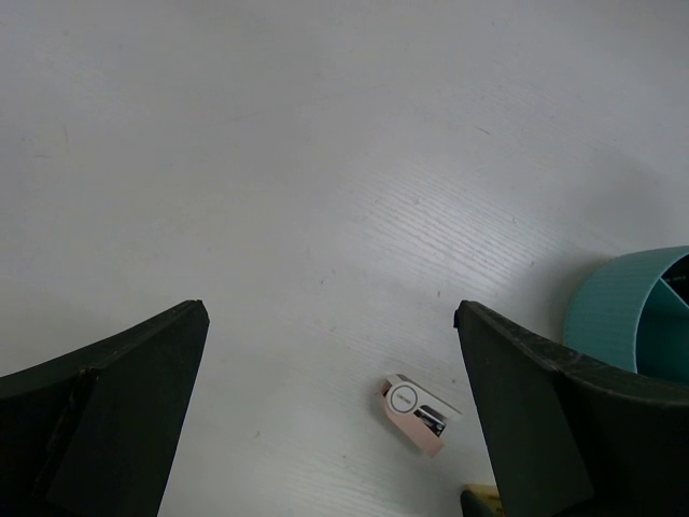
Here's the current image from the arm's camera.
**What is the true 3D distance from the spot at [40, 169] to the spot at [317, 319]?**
Around 23.7 centimeters, point to point.

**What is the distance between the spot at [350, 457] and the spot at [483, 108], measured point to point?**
The distance is about 31.3 centimeters.

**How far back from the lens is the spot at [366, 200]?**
The camera is 34.6 centimeters from the spot at [366, 200].

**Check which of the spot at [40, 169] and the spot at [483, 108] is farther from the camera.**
Looks like the spot at [483, 108].

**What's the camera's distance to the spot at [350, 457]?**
About 33.3 centimeters.

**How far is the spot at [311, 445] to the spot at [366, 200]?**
Looks like 20.0 centimeters.

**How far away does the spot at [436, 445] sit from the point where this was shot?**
That's 32.2 centimeters.

